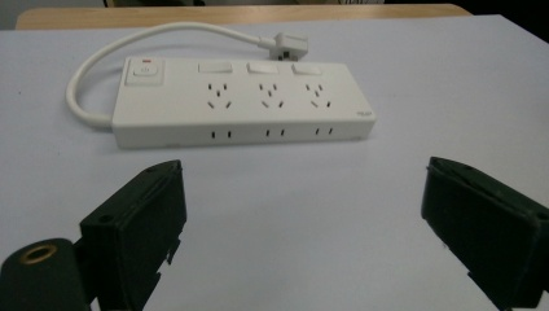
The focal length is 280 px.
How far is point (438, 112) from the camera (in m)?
0.315
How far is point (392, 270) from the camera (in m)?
0.188
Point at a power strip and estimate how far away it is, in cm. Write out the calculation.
Position in the image: (193, 101)
Opposite edges: (117, 102), (367, 102)
Span in pixels = 367 - 117 = 250 px
True span ≈ 21.1 cm
Distance = focal length * true span / span in pixels = 280 * 21.1 / 250 = 23.6 cm
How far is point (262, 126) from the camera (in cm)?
22.6
